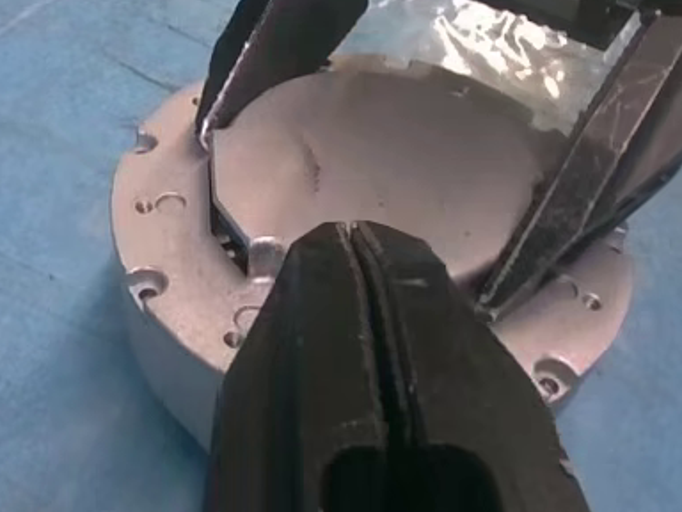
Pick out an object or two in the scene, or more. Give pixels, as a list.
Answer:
- motor housing [240,315]

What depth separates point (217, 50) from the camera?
0.128 m

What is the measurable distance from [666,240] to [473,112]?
0.084 meters

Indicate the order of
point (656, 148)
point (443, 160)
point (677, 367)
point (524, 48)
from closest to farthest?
point (656, 148)
point (443, 160)
point (677, 367)
point (524, 48)

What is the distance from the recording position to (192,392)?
113 millimetres

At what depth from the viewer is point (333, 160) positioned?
0.406ft

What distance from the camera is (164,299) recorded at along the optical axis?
0.109 meters

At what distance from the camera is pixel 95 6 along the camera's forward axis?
21.1 centimetres

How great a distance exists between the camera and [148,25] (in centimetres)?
20.9

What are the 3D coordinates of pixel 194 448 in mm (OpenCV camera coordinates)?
(-27, 36, 130)

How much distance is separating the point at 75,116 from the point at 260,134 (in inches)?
3.08

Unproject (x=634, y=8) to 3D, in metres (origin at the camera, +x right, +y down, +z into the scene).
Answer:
(0.056, -0.048, 0.137)

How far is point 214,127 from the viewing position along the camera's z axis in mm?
126

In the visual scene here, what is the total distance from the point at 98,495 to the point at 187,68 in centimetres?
12.4

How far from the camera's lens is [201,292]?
111 millimetres

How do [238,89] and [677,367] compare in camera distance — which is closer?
[238,89]

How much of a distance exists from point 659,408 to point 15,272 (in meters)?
0.139

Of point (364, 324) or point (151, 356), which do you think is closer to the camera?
point (364, 324)
